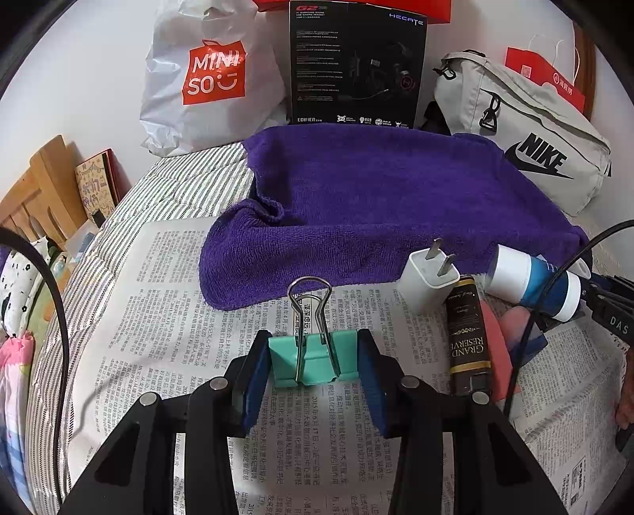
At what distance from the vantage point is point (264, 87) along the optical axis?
0.263 meters

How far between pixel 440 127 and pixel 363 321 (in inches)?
17.06

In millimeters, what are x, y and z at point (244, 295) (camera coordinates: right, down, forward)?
(-40, 12, 138)

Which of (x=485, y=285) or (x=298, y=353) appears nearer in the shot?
(x=298, y=353)

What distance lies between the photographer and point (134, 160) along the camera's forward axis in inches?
17.34

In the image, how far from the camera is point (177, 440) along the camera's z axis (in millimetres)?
86

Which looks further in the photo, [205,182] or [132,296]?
[205,182]

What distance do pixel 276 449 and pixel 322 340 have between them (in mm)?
58

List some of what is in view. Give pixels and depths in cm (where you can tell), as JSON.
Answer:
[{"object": "Miniso bag", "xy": [206, 79], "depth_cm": 21.1}, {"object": "white charger plug", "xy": [429, 277], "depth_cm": 12.0}, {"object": "black headset box", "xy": [356, 63]}, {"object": "teal binder clip", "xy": [307, 356], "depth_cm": 10.9}, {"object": "wooden headboard", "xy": [35, 190]}, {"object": "newspaper", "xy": [166, 317], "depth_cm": 13.4}]

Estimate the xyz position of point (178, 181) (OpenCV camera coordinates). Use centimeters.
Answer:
(-16.8, -11.8, 25.4)

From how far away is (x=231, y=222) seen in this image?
13.1cm

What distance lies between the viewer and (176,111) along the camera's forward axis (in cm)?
24.3

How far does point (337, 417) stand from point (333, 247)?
86mm

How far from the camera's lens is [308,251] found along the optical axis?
0.420 ft

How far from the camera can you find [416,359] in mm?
118

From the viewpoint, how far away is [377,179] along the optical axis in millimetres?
226

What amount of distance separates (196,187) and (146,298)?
0.487 feet

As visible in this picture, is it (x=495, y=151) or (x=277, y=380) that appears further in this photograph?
(x=495, y=151)
